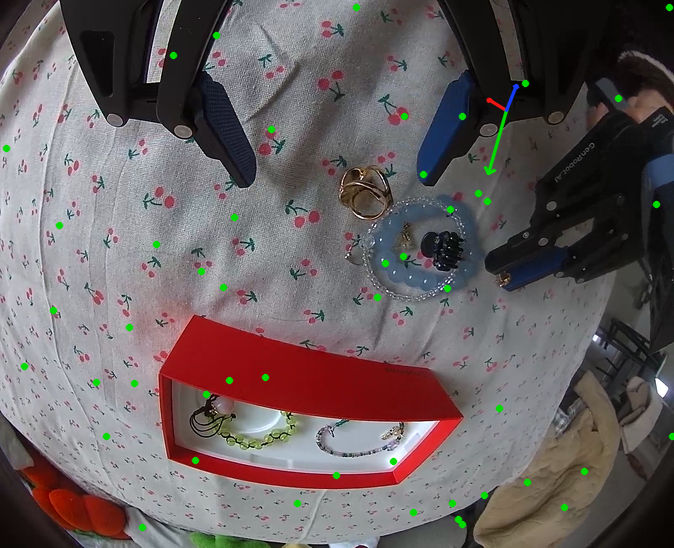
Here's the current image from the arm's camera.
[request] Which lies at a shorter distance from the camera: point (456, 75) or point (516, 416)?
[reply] Point (456, 75).
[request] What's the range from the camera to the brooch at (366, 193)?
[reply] About 134 mm.
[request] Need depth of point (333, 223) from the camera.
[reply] About 136 mm.
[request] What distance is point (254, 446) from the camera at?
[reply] About 125 mm.
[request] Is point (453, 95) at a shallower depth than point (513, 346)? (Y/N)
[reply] Y.
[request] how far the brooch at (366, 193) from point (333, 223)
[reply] About 23 mm.
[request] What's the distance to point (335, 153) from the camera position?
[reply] About 125 mm.
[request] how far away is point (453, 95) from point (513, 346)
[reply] About 224 mm.
